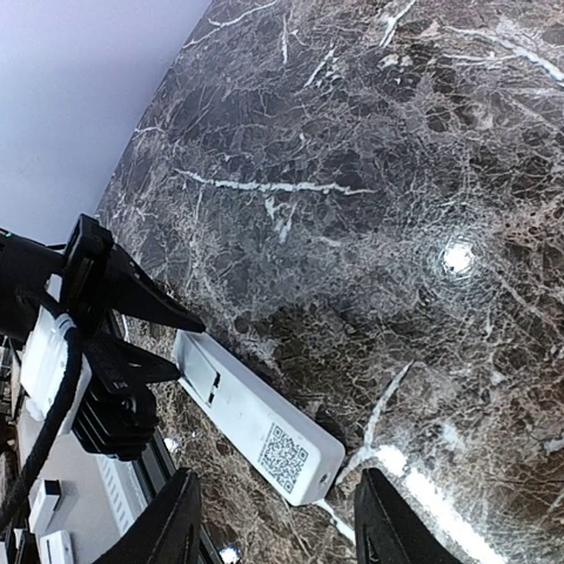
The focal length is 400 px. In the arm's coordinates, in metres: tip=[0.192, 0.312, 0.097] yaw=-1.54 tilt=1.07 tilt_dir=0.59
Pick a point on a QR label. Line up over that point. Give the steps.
QR label: at (282, 458)
Going straight down, the gripper lands at: (428, 461)
Error right in the image: about -0.066 m
Error up in the image: about 0.003 m
Image right, in the arm's axes = (cos(yaw), sin(yaw)) = (cos(-1.54), sin(-1.54)) = (0.031, -1.000)
Image up, in the arm's axes = (-sin(yaw), cos(yaw)) = (1.000, 0.031)
Move = error right * image right + error up * image up = -0.066 * (0.031, -1.000) + 0.003 * (1.000, 0.031) = (0.001, 0.066) m
Goal = tip + move = (0.192, 0.312) + (0.001, 0.066) = (0.193, 0.378) m
Length of the move = sqrt(0.001^2 + 0.066^2) = 0.066 m
Lined up to begin with (within 0.02 m)? 0.066 >= 0.02, so no
